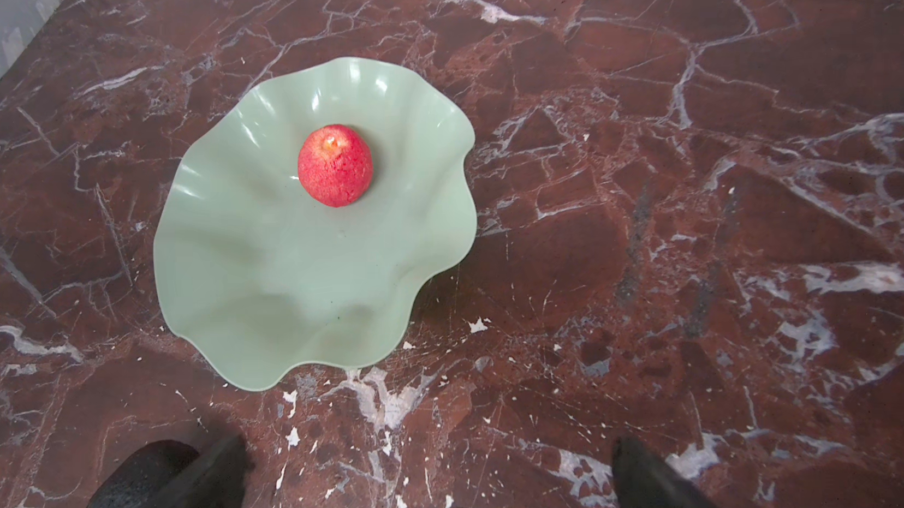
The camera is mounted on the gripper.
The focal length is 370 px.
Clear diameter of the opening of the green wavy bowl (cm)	20.7 centimeters
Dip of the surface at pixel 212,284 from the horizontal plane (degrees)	58°
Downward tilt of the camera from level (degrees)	66°
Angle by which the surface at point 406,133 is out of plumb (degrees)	38°
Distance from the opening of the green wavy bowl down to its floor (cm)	5.9 centimeters
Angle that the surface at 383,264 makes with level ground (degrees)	4°
